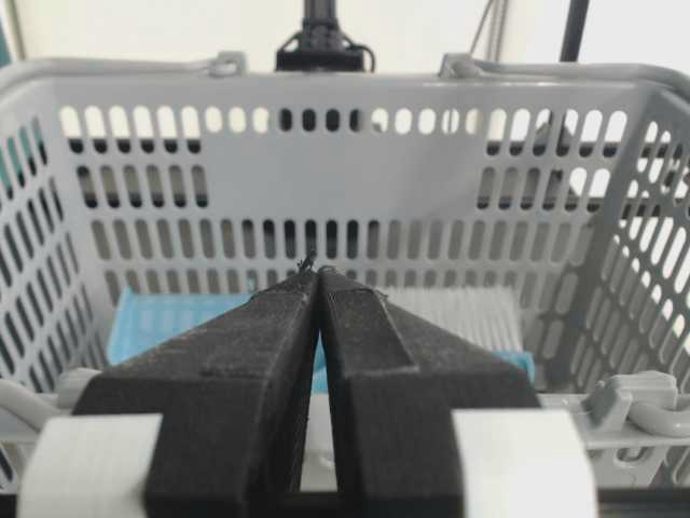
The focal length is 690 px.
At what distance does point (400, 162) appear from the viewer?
1.646 ft

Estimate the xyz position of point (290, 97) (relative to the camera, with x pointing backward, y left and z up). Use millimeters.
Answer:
(-454, 28, 104)

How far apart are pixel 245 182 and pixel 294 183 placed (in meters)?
0.037

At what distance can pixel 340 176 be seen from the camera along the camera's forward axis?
19.96 inches

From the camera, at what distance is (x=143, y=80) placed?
44.5 cm

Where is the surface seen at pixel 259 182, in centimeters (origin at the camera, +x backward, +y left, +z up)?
(-50.7, 5.4, 5.3)

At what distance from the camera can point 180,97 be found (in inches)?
17.78

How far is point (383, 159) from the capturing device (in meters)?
0.500

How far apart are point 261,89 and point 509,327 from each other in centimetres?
24.0

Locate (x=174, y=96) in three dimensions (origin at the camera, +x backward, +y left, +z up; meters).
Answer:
(-0.451, 0.104, 0.104)

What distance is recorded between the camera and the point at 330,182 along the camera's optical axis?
51.0cm

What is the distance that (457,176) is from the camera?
0.508 metres

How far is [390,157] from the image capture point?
49.9 centimetres

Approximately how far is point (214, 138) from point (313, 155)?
71 mm

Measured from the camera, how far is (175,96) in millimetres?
451

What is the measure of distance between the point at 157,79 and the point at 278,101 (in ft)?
0.260
